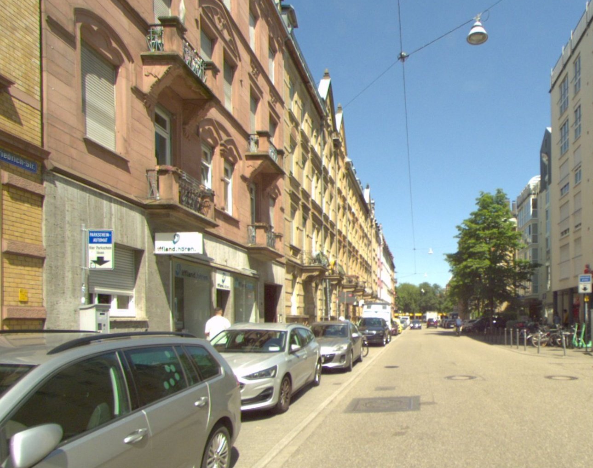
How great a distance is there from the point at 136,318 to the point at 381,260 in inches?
2577

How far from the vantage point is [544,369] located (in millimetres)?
10733

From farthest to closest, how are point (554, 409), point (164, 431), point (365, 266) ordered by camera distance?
point (365, 266) → point (554, 409) → point (164, 431)

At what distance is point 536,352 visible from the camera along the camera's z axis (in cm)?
1558

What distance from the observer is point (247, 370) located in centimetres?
645

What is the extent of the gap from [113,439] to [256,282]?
1499cm

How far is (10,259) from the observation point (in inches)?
327

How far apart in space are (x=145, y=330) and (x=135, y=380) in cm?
822

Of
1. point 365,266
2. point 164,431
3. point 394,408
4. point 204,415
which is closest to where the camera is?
point 164,431

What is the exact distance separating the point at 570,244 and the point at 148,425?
89.9ft

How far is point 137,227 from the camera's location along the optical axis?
11.4 metres

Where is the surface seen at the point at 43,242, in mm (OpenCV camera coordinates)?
(-4178, 272, 8915)

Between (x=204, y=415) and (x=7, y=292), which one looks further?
(x=7, y=292)

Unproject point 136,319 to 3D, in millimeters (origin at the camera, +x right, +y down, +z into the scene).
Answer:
(-3518, 2059, 10846)

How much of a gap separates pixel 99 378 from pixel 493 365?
12092mm

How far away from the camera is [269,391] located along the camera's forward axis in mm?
6230

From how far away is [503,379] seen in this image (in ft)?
30.3

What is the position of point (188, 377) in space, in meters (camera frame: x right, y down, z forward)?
(-0.94, 1.30, 4.01)

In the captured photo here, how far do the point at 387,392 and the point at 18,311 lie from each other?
654 cm

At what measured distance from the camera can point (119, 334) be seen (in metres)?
10.3

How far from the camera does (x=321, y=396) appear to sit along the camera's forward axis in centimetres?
867

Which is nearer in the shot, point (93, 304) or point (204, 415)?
point (204, 415)

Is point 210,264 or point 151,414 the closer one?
point 151,414
